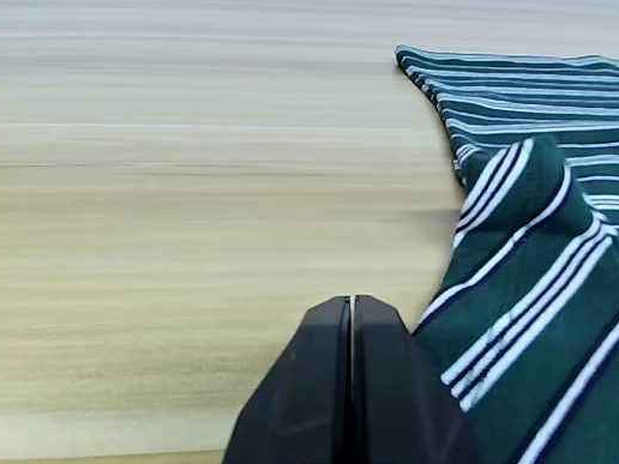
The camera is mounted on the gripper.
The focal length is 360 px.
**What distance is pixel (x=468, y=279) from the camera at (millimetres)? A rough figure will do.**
114

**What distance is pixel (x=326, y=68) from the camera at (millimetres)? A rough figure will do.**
282

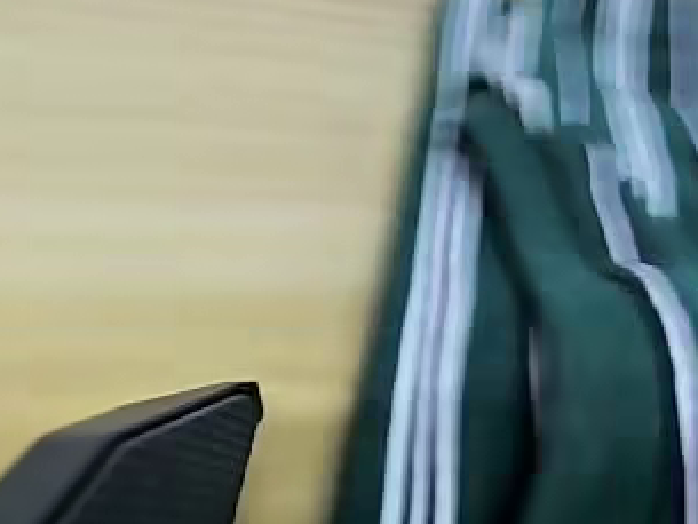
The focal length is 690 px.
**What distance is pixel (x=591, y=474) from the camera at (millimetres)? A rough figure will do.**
92

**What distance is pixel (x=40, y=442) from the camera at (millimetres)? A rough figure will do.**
75

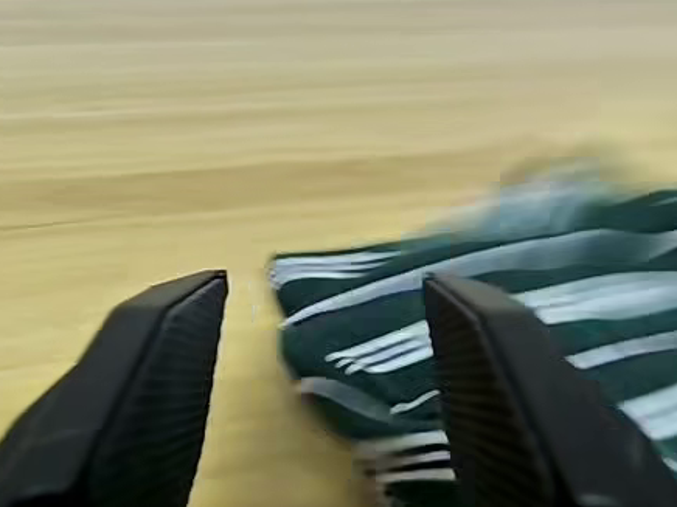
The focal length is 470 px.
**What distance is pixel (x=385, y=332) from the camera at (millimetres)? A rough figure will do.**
152

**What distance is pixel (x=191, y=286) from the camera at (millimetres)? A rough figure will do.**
83

